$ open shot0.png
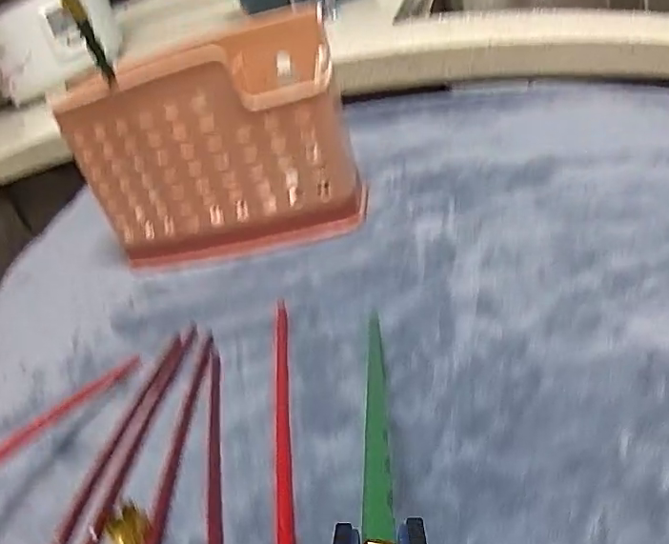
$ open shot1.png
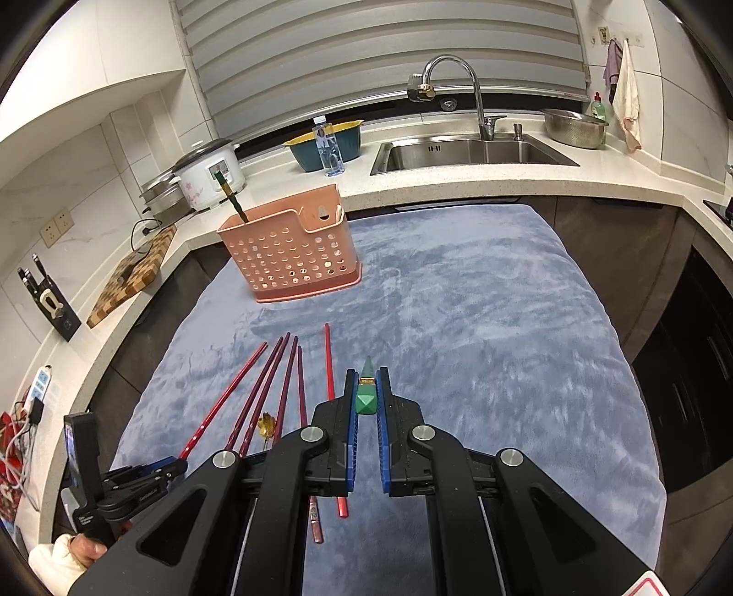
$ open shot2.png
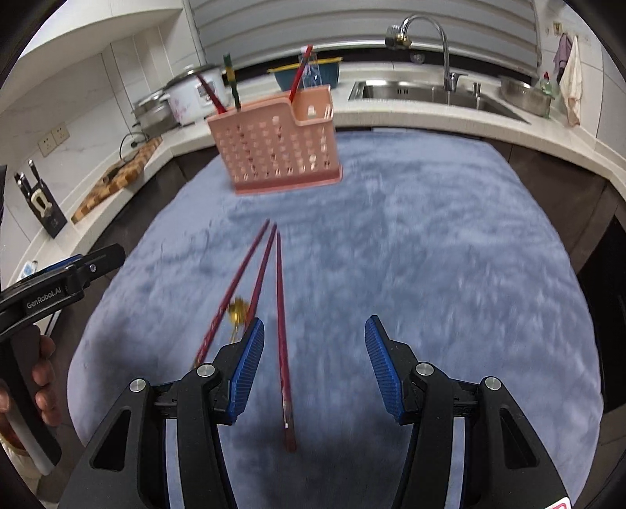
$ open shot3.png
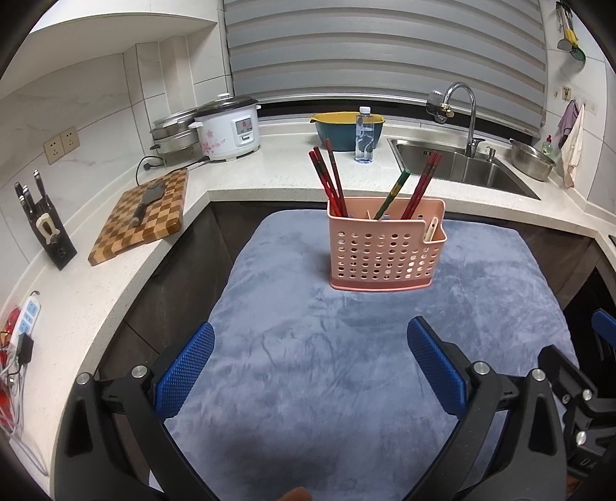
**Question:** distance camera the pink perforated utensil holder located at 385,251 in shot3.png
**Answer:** The camera is 330 mm from the pink perforated utensil holder located at 385,251 in shot3.png.

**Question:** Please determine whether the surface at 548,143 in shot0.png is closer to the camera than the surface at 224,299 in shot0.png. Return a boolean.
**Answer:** False

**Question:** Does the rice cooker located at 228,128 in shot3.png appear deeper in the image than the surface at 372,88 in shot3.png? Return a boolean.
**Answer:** False

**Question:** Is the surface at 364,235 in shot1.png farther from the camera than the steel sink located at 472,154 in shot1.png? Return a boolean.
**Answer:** False

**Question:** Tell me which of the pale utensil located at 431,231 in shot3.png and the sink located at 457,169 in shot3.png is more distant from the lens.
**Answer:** The sink is farther.

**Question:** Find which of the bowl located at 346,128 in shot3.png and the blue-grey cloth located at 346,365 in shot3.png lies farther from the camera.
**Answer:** I'd go with the bowl.

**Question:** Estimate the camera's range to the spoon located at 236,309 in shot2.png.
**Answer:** 222 mm from the camera.

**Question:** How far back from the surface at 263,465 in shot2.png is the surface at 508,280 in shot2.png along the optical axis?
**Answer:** Around 54 mm, I think.

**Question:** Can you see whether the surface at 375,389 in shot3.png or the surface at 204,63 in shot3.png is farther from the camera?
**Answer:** The surface at 204,63 in shot3.png.

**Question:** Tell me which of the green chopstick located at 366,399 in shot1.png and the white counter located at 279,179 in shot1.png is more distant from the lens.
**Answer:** I'd go with the white counter.

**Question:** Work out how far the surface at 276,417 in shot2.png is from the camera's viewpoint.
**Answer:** Roughly 160 mm from the viewpoint.

